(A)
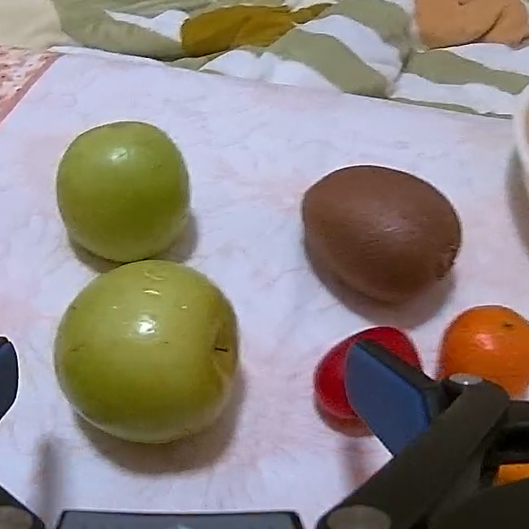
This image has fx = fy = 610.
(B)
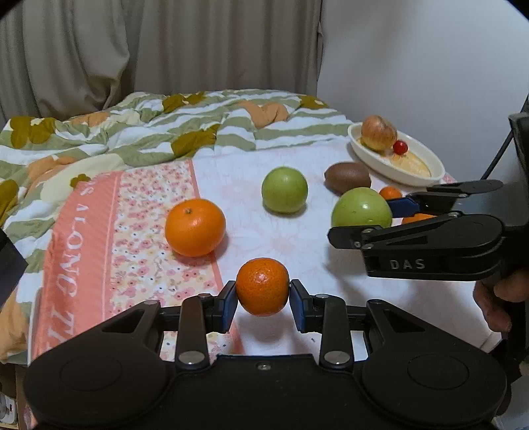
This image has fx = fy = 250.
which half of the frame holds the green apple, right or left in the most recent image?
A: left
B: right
B: right

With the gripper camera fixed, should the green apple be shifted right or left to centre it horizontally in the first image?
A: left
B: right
B: right

